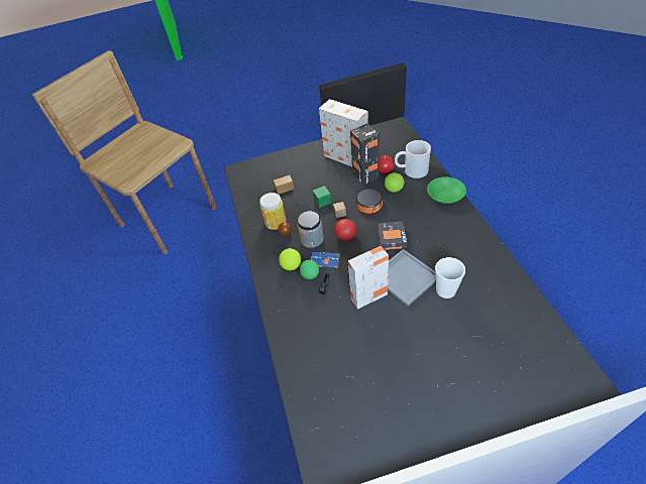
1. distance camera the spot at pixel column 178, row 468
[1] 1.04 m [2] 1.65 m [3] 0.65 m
[2] 1.65 m
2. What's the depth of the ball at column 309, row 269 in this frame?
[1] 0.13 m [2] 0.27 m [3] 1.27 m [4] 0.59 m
[3] 1.27 m
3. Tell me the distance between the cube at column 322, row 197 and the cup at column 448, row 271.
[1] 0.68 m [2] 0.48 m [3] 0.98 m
[2] 0.48 m
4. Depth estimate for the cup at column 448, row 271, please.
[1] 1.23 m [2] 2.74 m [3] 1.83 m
[1] 1.23 m
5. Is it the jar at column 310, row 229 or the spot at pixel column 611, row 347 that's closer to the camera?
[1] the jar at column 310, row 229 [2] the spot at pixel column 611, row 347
[1] the jar at column 310, row 229
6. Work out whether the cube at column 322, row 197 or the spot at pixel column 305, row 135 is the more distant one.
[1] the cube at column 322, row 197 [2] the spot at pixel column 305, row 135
[2] the spot at pixel column 305, row 135
